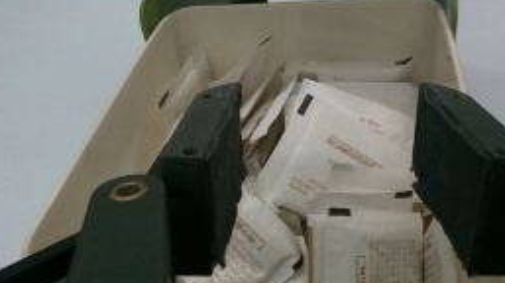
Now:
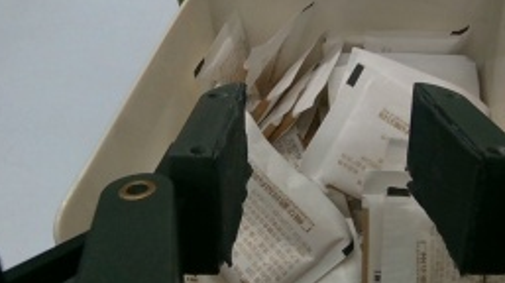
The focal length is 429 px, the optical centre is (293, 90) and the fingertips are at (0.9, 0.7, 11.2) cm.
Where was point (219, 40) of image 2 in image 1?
[183, 72]
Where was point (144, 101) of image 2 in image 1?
[111, 132]
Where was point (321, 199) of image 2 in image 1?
[272, 219]
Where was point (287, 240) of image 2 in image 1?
[241, 258]
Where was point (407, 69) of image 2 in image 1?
[353, 98]
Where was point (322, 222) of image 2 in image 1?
[273, 241]
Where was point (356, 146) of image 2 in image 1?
[305, 170]
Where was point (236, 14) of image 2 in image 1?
[200, 48]
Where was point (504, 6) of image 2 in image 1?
[436, 40]
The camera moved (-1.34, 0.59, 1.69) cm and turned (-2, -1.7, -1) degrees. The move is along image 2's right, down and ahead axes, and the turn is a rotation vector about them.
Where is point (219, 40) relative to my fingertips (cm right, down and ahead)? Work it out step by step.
Match in image 1: (183, 72)
Lens distortion: small
With the camera's turn undone = (183, 72) rotated by (2, 1.7, 1) degrees = (197, 55)
Parallax in x = 197 - 219 = -22 px
Pixels from centre = 197 - 293 = -96 px
Depth = (focal length × move right - pixels from centre × move ahead) / parallax = (429 × (-1.34) - (-96) × 1.69) / (-22) = (-574.86 - (-162.24)) / (-22) = -412.62 / (-22) = 18.8 cm
Right of the camera = (x - centre x) × depth / focal length = (219 - 293) × 18.8 / 429 = -3.2 cm
Down from the camera = (y - centre y) × depth / focal length = (40 - 90) × 18.8 / 429 = -2.2 cm
Offset = (right, down, depth) - fingertips = (-3.2, -2.2, 18.8) - (0.9, 0.7, 11.2) = (-4.1, -2.9, 7.6) cm
Between the fingers? no
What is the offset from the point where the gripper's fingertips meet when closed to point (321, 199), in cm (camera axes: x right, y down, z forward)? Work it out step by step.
Match in image 1: (272, 219)
Lens distortion: small
With the camera's turn undone = (272, 219) rotated by (2, 1.7, 1) degrees = (283, 202)
Parallax in x = 283 - 321 = -38 px
Pixels from centre = 283 - 293 = -10 px
Depth = (focal length × move right - pixels from centre × move ahead) / parallax = (429 × (-1.34) - (-10) × 1.69) / (-38) = (-574.86 - (-16.9)) / (-38) = -557.96 / (-38) = 14.7 cm
Right of the camera = (x - centre x) × depth / focal length = (321 - 293) × 14.7 / 429 = 1.0 cm
Down from the camera = (y - centre y) × depth / focal length = (199 - 90) × 14.7 / 429 = 3.7 cm
Offset = (right, down, depth) - fingertips = (1.0, 3.7, 14.7) - (0.9, 0.7, 11.2) = (0.1, 3.0, 3.5) cm
Between the fingers? no
